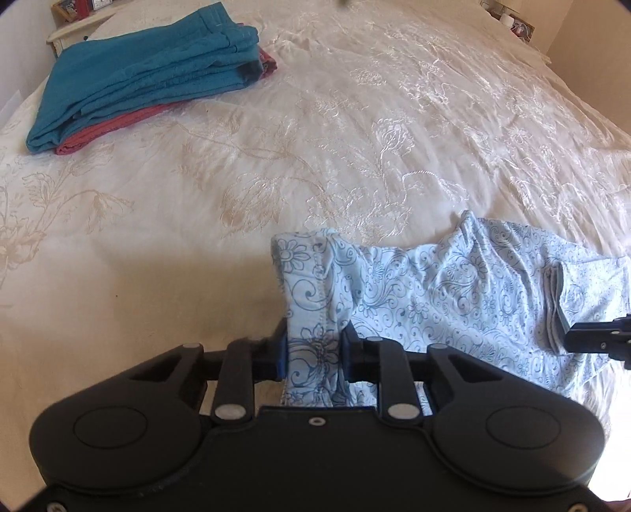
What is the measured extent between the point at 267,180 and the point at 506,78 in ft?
2.362

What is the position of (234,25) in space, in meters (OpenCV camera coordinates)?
(-0.114, -0.319, 0.299)

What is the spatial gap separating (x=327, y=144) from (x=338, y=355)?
218 mm

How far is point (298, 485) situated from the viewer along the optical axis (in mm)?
41

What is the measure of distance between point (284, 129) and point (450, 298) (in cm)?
22.7

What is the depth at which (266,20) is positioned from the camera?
451 mm

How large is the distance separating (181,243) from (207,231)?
0.023m

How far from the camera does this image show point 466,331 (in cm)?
20.8

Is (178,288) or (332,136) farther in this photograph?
(332,136)

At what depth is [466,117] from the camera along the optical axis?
0.367 meters

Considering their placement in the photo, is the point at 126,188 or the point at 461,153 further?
the point at 461,153

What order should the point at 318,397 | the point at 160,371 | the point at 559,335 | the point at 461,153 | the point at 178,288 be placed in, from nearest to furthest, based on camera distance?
the point at 160,371, the point at 318,397, the point at 178,288, the point at 559,335, the point at 461,153

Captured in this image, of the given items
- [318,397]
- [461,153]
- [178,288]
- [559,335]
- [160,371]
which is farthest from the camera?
[461,153]

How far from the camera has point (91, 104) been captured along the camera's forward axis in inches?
8.60

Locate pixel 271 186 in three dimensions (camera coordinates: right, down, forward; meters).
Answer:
(-0.040, -0.061, 0.247)

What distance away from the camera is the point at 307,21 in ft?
1.536

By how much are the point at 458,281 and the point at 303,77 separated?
318mm

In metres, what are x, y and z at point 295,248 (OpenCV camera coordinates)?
(-0.011, -0.004, 0.143)

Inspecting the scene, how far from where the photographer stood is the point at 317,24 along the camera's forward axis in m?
0.467

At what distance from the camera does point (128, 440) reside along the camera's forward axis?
1.72 inches

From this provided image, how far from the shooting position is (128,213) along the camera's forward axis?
0.211 m

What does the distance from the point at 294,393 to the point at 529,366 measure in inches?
8.55

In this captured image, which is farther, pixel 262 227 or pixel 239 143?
pixel 239 143
